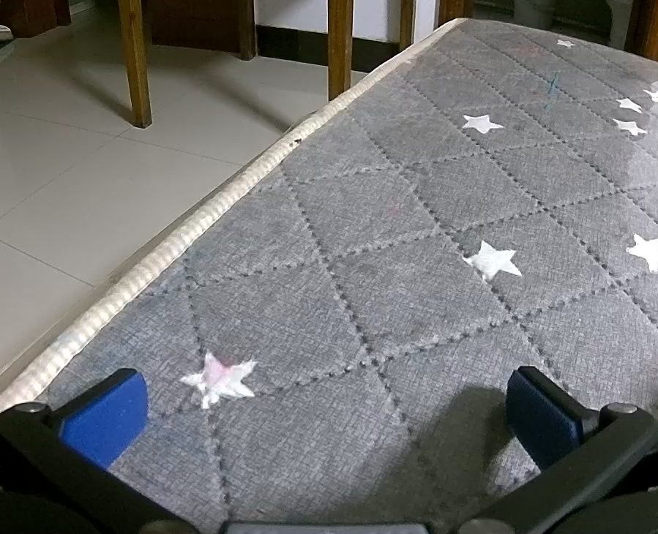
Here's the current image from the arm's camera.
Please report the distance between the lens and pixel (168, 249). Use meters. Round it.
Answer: Approximately 0.20 m
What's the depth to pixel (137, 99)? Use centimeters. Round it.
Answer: Approximately 165 cm
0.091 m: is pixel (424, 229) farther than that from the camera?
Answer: Yes
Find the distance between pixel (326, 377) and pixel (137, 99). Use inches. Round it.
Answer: Approximately 67 in
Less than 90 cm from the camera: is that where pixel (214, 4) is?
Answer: No
